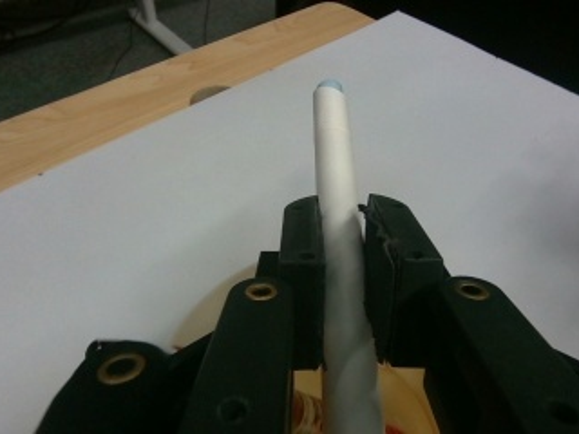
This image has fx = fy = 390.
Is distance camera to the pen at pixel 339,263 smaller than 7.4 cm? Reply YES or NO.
NO
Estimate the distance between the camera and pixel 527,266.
The camera is separated from pixel 527,266 by 23.5 cm.
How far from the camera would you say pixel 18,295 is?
The scene depth at pixel 18,295 is 20.2 cm.
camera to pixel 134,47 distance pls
Seen from the camera, pixel 134,47 lies at a depth of 152.4 cm.
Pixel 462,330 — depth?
The photo places pixel 462,330 at a depth of 6.0 cm.
